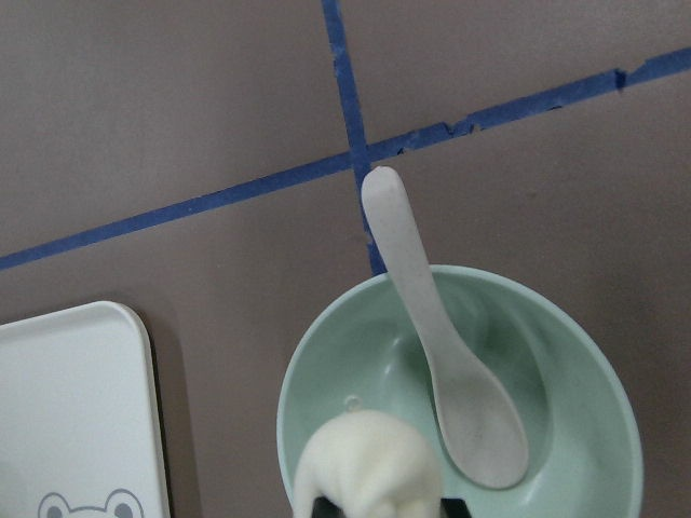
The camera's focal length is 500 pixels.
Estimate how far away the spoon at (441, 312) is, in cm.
22.8
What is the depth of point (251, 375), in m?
0.28
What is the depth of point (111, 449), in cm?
31.2
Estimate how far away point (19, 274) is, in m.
0.36
